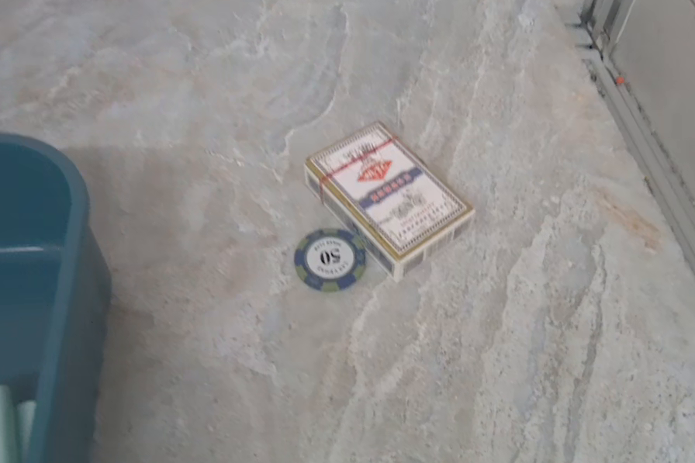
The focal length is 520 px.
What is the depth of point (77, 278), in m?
0.212
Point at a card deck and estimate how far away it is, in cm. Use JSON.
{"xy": [389, 195], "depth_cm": 30.4}
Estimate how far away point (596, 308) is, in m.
0.301
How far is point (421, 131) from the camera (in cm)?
36.2
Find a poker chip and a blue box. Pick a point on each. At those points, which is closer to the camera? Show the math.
Poker chip: pixel (330, 257), depth ~ 29.6 cm
Blue box: pixel (76, 210), depth ~ 22.1 cm
Compare the depths: 22.1 < 29.6
Closer to the camera: blue box
